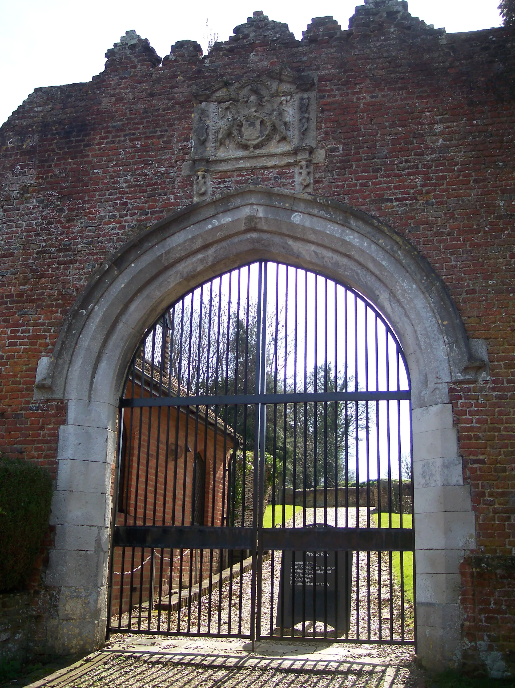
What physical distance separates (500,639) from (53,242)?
631cm

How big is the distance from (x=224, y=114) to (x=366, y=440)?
420 centimetres

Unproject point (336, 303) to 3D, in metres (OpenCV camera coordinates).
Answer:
(0.90, -0.46, 7.19)

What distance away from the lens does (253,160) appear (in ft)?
24.2

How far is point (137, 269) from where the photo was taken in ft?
23.7

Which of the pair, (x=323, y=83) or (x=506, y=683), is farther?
(x=323, y=83)

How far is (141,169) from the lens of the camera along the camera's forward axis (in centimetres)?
768

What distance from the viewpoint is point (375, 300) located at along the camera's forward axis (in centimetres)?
686

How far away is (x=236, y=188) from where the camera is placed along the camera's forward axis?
7270mm

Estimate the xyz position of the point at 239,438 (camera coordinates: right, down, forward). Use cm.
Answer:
(-36, 188, 1257)

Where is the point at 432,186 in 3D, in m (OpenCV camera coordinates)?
(1.90, -1.71, 6.88)

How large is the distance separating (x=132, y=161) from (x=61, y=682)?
18.5 ft

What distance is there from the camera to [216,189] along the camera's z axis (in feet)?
24.2

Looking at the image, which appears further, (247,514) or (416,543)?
(247,514)

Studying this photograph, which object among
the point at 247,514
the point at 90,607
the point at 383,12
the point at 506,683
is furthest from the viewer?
the point at 247,514

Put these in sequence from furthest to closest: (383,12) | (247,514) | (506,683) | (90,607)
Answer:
(247,514)
(383,12)
(90,607)
(506,683)

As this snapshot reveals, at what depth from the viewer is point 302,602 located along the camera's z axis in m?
7.09

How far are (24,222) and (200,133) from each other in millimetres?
2429

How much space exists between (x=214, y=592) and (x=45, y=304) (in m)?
5.94

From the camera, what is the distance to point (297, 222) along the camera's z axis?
7059 mm

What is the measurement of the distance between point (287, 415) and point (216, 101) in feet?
13.5

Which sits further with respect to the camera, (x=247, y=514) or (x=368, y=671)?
(x=247, y=514)

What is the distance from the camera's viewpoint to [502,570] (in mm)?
5613
